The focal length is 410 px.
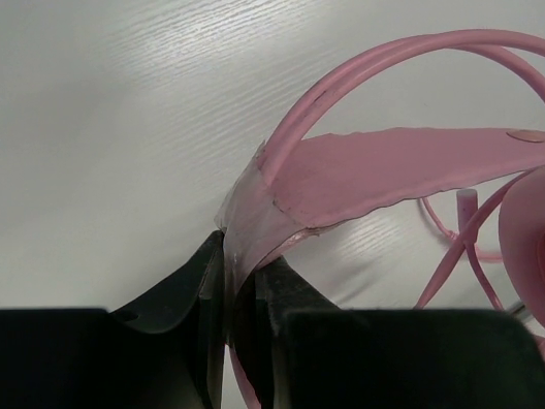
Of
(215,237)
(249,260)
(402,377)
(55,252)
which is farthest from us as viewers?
(55,252)

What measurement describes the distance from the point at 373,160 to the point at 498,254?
29.7 cm

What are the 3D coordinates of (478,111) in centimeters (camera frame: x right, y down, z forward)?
(17.6, -8.0, 34.9)

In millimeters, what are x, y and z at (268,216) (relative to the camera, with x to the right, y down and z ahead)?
(-1, 3, 114)

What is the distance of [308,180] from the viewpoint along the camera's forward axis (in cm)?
12.4

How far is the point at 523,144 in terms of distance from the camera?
0.462 ft

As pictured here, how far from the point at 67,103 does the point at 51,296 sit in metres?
0.128

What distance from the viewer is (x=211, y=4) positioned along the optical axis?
0.904 feet

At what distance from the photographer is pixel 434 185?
123 mm

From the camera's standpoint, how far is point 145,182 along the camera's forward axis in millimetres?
274

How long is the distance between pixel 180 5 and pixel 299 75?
0.097 m

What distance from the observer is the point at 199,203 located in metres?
0.287

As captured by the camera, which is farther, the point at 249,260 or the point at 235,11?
the point at 235,11

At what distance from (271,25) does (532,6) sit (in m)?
0.240

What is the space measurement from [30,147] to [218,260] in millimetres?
202

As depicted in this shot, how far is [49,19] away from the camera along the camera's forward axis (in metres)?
0.247

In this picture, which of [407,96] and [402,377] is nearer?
[402,377]

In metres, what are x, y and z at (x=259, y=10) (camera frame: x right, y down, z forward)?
(-0.009, -0.139, 0.286)

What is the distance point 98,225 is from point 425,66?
280 millimetres

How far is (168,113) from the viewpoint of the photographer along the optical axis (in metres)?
0.275

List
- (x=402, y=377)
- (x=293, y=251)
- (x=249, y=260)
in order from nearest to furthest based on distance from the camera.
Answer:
(x=402, y=377) → (x=249, y=260) → (x=293, y=251)

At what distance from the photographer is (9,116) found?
0.807 feet
